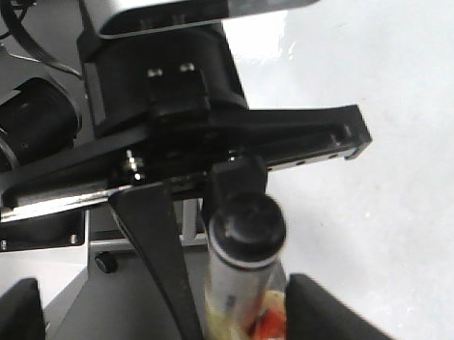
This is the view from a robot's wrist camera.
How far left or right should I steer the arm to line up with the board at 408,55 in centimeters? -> right by 18.4 cm
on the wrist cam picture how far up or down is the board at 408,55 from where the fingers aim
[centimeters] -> up by 3.2 cm
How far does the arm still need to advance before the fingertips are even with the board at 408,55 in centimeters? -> ~27.0 cm
